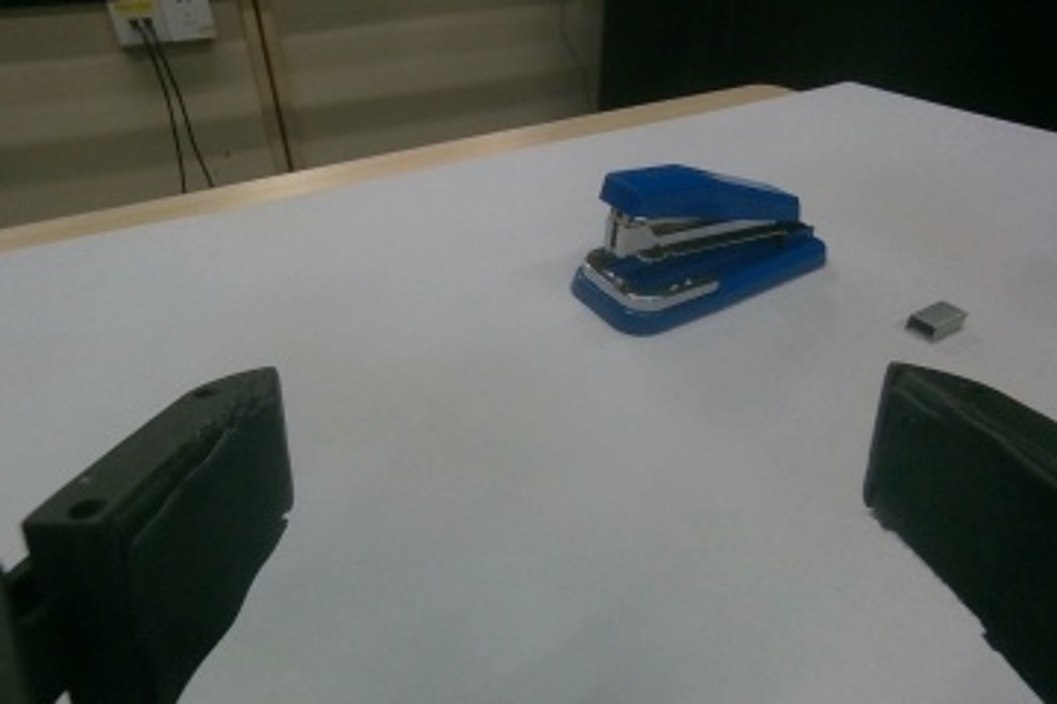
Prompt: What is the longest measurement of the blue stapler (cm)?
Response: 10.9 cm.

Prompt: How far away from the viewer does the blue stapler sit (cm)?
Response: 29.9 cm.

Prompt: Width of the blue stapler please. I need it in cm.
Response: 6.9 cm.

